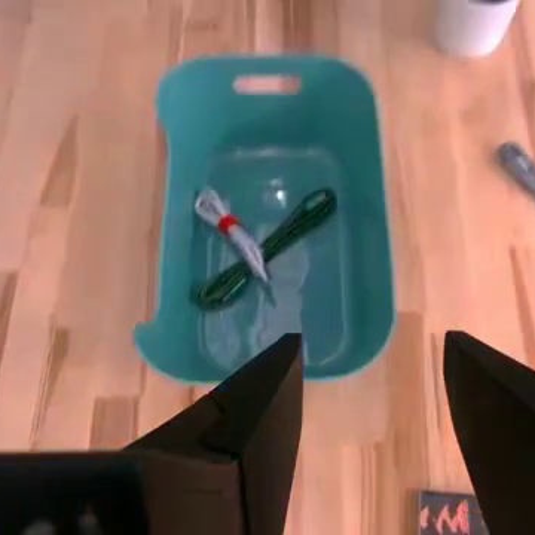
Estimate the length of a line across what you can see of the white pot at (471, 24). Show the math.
True size ≈ 7.9 cm
Edges: (436, 28), (507, 28)
Size in pixels = 507 - 436 = 71 px
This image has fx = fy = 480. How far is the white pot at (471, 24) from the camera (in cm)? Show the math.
Depth = focal length * true size / size in pixels = 480 * 7.9 / 71 = 53.4 cm
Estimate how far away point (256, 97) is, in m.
0.447
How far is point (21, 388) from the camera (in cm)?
43.2
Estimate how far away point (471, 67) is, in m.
0.570
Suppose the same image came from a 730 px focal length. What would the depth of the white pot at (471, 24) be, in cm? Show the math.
Depth = focal length * true size / size in pixels = 730 * 7.9 / 71 = 81.2 cm
